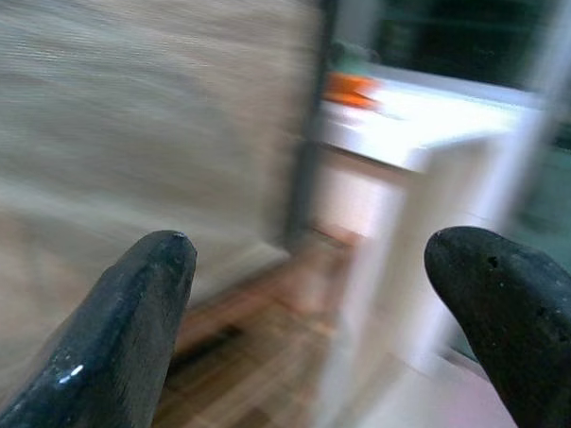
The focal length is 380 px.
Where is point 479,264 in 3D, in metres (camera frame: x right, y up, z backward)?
(0.041, -0.011, -0.080)

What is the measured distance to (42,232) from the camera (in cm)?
24.1

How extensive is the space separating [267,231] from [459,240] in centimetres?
35.7

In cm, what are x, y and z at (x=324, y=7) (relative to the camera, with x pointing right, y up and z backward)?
(3.9, 20.7, -37.9)

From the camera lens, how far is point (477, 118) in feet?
3.09

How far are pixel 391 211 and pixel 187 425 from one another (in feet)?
1.36

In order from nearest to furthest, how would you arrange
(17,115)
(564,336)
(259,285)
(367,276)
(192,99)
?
1. (564,336)
2. (17,115)
3. (192,99)
4. (259,285)
5. (367,276)

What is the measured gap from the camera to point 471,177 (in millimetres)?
911

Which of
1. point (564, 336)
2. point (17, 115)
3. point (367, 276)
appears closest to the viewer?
point (564, 336)

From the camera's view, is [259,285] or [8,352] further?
[259,285]

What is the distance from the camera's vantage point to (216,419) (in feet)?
1.61

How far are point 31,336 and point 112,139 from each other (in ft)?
0.48

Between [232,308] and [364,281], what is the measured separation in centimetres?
30.2

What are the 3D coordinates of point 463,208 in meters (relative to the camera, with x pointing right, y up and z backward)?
(0.452, 0.014, -0.974)

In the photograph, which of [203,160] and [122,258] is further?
[203,160]

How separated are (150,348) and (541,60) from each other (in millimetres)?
1113

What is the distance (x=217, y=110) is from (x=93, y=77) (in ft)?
0.33

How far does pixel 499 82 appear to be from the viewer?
0.94 metres

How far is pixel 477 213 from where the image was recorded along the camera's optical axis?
0.98 m

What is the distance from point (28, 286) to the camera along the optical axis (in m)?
0.25

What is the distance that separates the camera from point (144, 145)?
0.27 metres

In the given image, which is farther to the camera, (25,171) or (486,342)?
(25,171)

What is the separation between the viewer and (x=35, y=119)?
22.0cm
